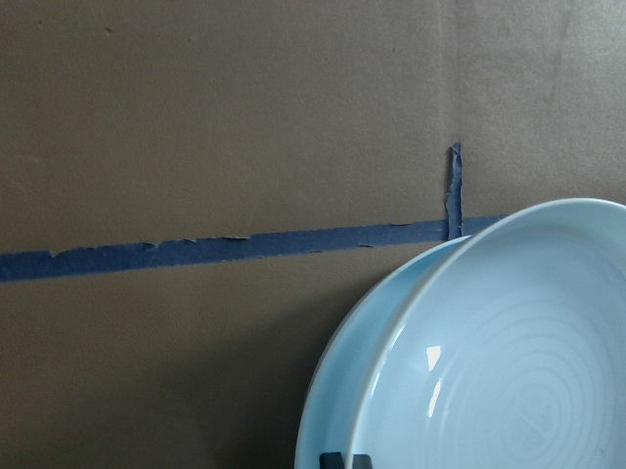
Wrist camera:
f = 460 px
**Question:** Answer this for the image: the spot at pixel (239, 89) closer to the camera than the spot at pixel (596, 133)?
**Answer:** Yes

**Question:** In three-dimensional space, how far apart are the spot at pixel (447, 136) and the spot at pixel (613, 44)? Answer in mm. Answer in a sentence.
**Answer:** The spot at pixel (447, 136) and the spot at pixel (613, 44) sit about 118 mm from each other.

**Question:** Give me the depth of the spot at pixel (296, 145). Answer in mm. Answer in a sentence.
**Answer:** By my estimate, the spot at pixel (296, 145) is 187 mm from the camera.

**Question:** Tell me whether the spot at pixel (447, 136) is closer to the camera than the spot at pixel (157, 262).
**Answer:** No

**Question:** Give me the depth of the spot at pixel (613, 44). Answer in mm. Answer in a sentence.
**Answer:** The range from the camera to the spot at pixel (613, 44) is 243 mm.

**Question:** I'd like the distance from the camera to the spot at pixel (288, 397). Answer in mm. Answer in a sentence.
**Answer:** In camera coordinates, the spot at pixel (288, 397) has a depth of 190 mm.

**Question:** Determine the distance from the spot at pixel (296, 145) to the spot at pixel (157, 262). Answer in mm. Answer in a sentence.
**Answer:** The spot at pixel (296, 145) and the spot at pixel (157, 262) sit about 71 mm from each other.

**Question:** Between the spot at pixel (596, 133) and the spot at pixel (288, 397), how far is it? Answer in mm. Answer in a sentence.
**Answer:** Between the spot at pixel (288, 397) and the spot at pixel (596, 133), the distance is 207 mm.

